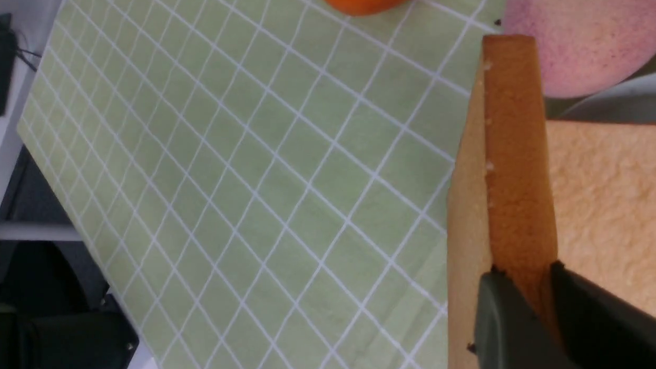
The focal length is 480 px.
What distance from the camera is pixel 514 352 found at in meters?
0.076

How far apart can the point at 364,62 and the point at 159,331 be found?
0.332 meters

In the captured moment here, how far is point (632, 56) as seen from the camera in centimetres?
21.4

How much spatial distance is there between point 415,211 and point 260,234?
152mm

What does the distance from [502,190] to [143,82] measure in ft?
1.741

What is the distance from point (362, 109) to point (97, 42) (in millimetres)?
475

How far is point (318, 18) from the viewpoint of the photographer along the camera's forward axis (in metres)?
0.406

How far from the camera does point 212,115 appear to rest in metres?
0.480

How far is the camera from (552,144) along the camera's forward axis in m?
0.227

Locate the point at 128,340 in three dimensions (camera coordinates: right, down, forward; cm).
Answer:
(-20.8, 16.3, 50.3)

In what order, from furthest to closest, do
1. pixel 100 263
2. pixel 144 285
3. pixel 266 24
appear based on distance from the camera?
pixel 100 263 → pixel 144 285 → pixel 266 24

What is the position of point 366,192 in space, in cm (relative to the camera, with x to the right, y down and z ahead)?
(2.8, 0.6, 34.9)

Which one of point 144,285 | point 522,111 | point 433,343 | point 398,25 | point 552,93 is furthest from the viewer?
point 144,285

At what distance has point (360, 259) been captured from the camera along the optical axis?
344mm

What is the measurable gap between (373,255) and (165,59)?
1.176ft

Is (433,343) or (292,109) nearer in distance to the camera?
(433,343)

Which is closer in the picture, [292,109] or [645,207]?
[645,207]

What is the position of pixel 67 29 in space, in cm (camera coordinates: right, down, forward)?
(-39.2, -23.4, 73.7)

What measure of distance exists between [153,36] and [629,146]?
52.1cm

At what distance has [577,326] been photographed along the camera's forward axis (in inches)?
3.43

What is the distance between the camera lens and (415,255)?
31.7 cm

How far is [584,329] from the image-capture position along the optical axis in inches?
3.35
